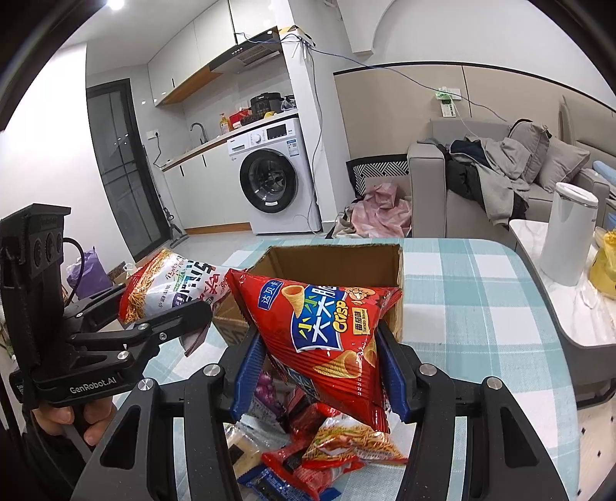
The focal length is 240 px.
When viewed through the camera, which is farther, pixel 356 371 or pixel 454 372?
pixel 454 372

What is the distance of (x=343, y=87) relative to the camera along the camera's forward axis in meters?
1.906

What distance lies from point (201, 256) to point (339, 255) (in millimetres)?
2298

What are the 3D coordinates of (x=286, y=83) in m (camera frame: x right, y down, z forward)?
(-0.352, -1.973, 1.967)

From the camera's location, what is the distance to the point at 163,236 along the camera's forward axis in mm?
2713

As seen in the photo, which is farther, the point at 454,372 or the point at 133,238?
the point at 133,238

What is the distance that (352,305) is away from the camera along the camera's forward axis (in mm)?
105

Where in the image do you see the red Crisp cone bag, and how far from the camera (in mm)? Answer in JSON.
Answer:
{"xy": [320, 320], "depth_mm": 100}

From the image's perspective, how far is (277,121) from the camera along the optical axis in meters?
1.635

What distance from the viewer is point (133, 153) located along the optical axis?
2.098m

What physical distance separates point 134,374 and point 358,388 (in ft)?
0.337

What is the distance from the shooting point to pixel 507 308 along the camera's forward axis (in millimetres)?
289

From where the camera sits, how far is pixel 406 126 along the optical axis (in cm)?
193.7

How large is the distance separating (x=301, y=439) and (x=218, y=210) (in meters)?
2.750

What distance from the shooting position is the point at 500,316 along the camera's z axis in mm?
283

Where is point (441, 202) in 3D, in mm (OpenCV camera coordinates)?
(736, -387, 1255)

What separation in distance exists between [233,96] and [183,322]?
10.323 feet
